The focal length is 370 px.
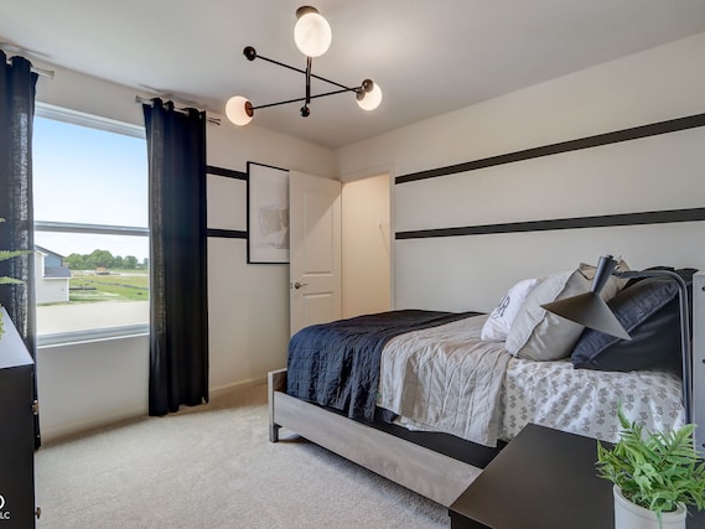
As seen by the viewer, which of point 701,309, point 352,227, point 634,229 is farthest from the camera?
point 352,227

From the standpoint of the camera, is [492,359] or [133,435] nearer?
[492,359]

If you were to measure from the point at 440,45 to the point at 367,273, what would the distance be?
2869mm

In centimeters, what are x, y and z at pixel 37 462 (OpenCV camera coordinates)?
(-184, 116, 216)

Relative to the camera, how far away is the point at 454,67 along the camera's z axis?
2.61 m

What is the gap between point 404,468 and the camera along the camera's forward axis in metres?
1.78

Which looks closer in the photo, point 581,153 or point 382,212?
point 581,153

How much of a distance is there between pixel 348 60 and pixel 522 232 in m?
1.84

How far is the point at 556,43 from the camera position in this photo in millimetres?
2335

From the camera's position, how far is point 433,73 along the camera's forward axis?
269 centimetres

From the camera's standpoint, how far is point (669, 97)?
7.67 feet

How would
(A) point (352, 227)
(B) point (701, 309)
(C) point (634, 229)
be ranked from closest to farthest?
1. (B) point (701, 309)
2. (C) point (634, 229)
3. (A) point (352, 227)

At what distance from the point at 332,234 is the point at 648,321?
3.19 metres

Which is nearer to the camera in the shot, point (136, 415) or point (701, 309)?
point (701, 309)

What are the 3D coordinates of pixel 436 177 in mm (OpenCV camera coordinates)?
(791, -814, 3489)

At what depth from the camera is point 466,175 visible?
3294 mm

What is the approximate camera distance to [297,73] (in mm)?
2659

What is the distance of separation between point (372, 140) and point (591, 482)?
3.68 metres

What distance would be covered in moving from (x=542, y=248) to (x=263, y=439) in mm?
2450

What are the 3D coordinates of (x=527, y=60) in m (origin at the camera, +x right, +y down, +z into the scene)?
(1.18, -1.38, 2.52)

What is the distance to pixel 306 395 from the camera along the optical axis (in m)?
2.21

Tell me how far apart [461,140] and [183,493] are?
3241mm

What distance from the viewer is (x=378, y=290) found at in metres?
4.82
